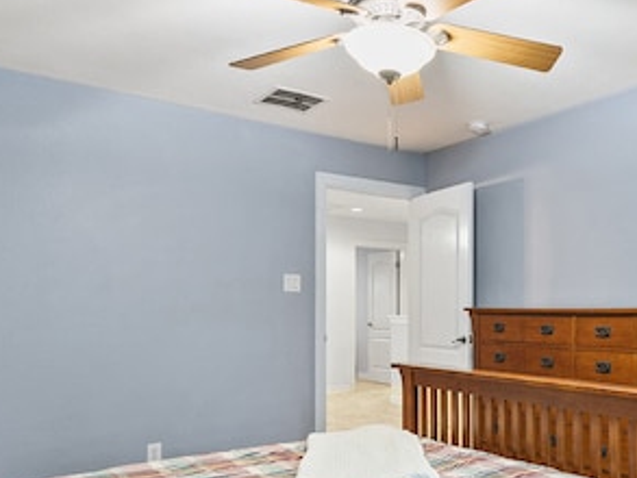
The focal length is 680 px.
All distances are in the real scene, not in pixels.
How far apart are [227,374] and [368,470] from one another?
2.41m

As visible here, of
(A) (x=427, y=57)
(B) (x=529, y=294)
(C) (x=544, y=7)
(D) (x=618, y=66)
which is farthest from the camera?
(B) (x=529, y=294)

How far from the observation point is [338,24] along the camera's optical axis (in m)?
2.95

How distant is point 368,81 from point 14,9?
1.54m

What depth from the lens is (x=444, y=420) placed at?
9.30 feet

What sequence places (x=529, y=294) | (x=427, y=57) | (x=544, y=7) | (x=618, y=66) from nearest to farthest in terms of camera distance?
(x=427, y=57)
(x=544, y=7)
(x=618, y=66)
(x=529, y=294)

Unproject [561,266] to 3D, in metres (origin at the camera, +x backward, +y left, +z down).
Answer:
(-3.84, -1.44, 0.15)

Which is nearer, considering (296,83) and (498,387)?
(498,387)

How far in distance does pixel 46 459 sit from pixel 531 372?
2.52 m

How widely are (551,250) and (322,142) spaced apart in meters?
1.68

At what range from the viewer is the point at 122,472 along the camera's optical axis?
7.37 ft

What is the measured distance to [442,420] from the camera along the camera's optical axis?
9.32 ft

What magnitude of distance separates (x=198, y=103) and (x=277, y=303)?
4.13 feet

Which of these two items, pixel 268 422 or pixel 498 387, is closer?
pixel 498 387

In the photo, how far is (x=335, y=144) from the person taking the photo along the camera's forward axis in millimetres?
4724

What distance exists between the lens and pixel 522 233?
415 cm

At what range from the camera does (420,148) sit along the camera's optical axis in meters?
4.99

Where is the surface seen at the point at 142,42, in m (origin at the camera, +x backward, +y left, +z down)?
(-3.32, 0.74, -0.85)

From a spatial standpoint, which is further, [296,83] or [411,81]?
[296,83]

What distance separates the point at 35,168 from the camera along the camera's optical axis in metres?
3.86

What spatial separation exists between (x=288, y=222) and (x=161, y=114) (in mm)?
946

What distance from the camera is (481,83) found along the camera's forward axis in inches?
140

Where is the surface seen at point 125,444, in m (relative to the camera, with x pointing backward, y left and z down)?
(-3.89, 1.03, 1.13)
